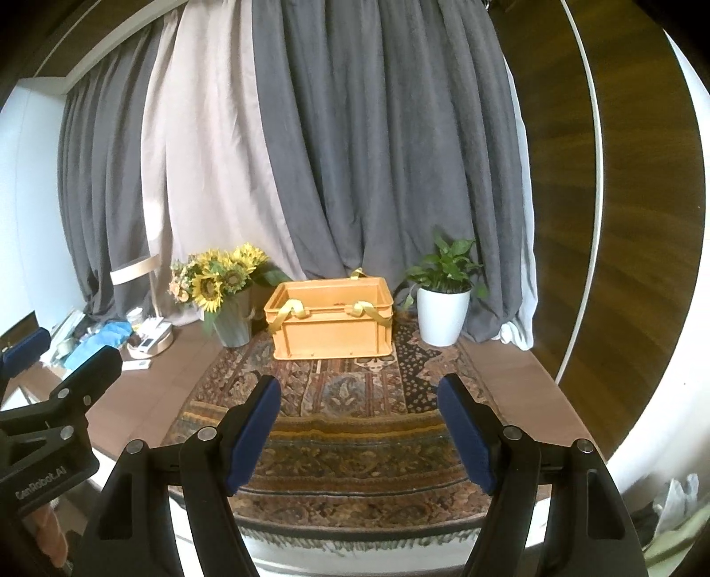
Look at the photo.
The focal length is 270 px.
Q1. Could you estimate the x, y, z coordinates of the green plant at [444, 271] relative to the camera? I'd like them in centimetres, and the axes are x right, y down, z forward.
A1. [19.5, -7.6, 60.3]

